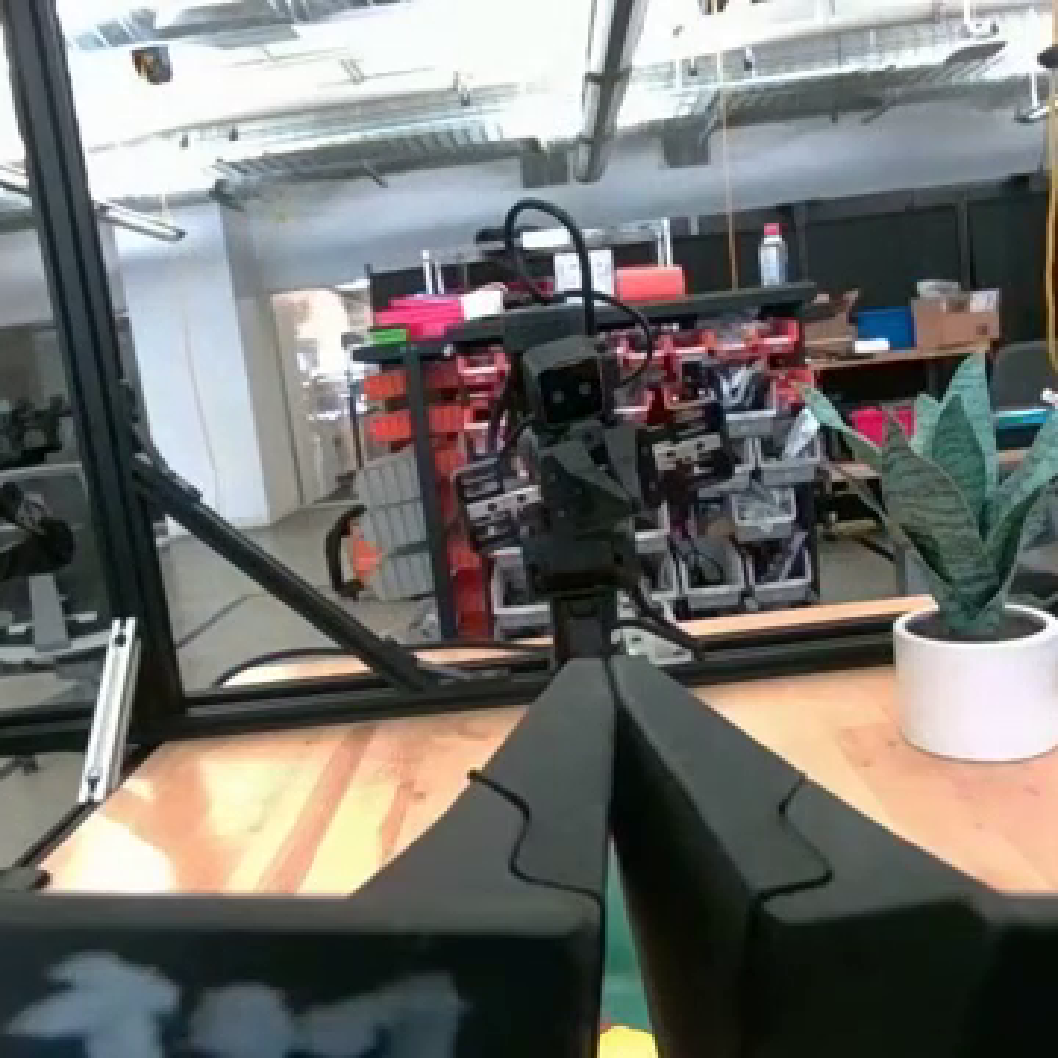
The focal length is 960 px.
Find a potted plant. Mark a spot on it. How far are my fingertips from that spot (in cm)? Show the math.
Where the fingertips would meet: pixel (600, 694), depth ≈ 10.9 cm
Potted plant: pixel (959, 509), depth ≈ 55.1 cm
Forward = object depth - fingertip depth = 55.1 - 10.9 = 44.2 cm
Right of the fingertips ≈ 25.0 cm
Down from the fingertips ≈ -3.1 cm
Straight-line distance = sqrt(forward^2 + right^2 + down^2) = sqrt(44.2^2 + 25.0^2 + (-3.1)^2) = 50.9 cm
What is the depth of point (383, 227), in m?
4.930
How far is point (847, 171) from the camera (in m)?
4.550
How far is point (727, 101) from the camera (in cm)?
453.5
